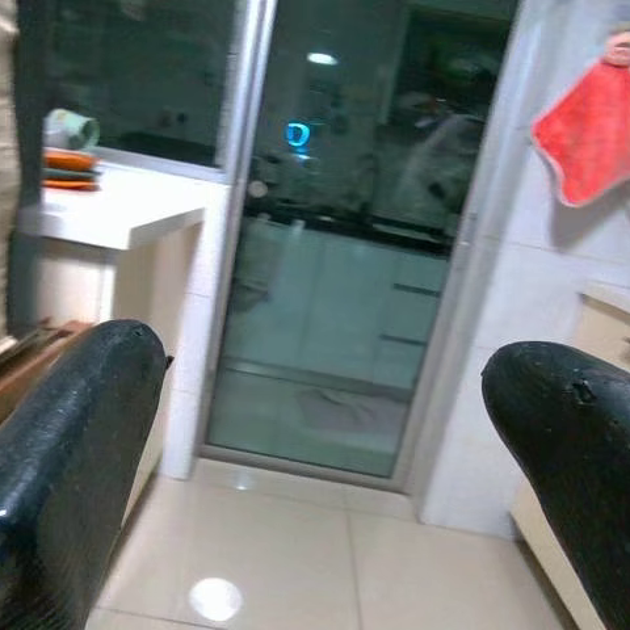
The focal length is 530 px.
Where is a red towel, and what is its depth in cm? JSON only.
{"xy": [597, 125], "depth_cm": 95.9}
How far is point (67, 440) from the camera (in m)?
0.06
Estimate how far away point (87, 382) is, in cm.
7.3
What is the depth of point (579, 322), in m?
1.08
